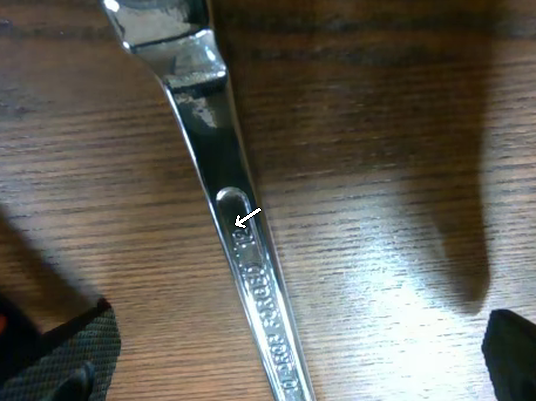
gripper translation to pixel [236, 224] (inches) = left 0.5, up 1.2, back 0.0
